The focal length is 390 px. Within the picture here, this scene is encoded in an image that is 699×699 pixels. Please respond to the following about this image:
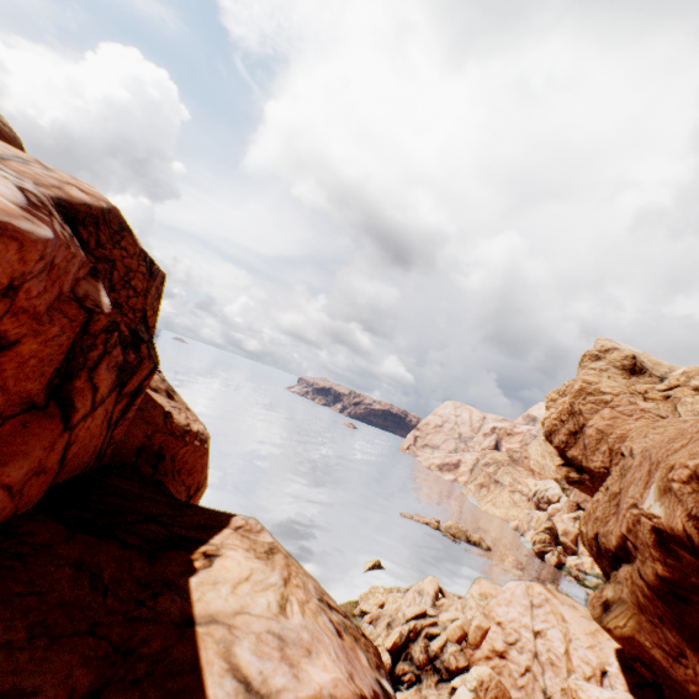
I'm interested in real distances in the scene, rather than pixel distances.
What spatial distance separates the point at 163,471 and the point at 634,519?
23.1 m

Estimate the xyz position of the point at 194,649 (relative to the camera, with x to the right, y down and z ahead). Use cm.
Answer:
(-274, 530, 715)

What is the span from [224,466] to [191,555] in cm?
6257

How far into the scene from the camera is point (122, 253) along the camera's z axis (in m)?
12.6

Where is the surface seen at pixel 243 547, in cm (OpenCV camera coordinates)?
(-273, 516, 1041)

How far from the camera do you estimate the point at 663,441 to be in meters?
21.5

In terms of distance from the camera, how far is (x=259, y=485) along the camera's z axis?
64.7 meters

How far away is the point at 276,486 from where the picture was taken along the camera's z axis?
67053 millimetres

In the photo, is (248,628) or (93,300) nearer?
(248,628)

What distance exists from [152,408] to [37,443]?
1036cm

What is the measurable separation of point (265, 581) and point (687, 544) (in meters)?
18.9

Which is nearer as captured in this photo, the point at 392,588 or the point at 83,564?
the point at 83,564

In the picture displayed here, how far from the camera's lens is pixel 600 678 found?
24245 mm

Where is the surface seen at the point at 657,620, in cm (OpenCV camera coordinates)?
(1540, 1353, 1939)

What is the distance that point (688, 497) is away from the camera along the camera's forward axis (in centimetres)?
1720

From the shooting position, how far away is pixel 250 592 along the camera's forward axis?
892 cm

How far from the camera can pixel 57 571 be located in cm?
756

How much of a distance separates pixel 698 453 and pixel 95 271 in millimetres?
24518

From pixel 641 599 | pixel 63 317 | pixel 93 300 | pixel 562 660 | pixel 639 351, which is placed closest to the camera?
pixel 63 317

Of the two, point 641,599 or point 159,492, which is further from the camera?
point 641,599

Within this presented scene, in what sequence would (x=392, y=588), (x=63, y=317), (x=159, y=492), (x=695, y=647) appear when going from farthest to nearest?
(x=392, y=588), (x=695, y=647), (x=159, y=492), (x=63, y=317)

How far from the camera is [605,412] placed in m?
53.5

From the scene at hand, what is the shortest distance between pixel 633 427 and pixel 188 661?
57.7 meters
